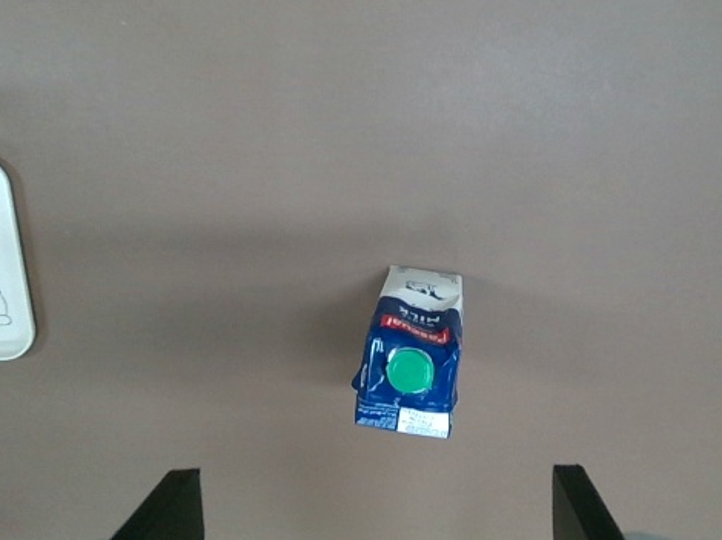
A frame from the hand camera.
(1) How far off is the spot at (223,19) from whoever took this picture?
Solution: 589 mm.
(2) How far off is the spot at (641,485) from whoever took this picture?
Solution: 641 mm.
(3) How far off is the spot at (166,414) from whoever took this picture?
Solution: 686 mm.
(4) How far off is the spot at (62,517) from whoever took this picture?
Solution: 732 mm.
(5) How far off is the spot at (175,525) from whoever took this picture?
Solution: 138 mm.
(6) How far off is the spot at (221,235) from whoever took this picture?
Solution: 636 mm.
